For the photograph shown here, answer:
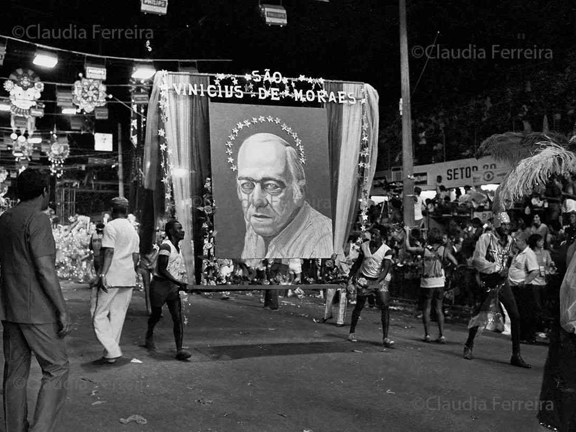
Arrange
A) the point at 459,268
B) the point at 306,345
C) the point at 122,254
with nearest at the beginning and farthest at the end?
the point at 122,254
the point at 306,345
the point at 459,268

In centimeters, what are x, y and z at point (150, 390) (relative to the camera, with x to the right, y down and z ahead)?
(-147, 187, 679)

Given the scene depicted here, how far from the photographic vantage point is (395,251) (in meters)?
16.8

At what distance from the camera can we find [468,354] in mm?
9176

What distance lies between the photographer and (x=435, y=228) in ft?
38.9

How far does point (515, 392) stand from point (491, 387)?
11.6 inches

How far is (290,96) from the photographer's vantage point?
964 cm

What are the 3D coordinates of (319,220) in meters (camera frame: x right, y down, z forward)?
(0.47, 0.07, 9.64)

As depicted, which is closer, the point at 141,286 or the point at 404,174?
the point at 404,174

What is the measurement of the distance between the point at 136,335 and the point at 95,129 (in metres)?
29.5

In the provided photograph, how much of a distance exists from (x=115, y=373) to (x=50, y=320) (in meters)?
3.25

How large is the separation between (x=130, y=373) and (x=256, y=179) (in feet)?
10.7

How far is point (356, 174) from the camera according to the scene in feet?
33.0

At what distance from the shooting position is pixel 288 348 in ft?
31.9

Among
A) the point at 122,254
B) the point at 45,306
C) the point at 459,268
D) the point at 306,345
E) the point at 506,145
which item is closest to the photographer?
the point at 45,306

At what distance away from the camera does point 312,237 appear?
9.60 m

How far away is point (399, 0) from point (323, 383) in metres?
11.2

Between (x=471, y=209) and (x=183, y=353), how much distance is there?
9710mm

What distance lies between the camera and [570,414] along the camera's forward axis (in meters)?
4.26

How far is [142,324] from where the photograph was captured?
11972 millimetres

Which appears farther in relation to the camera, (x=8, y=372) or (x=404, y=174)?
(x=404, y=174)

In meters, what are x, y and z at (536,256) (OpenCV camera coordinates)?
(4.71, 0.77, 12.09)

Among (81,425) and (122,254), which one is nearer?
(81,425)
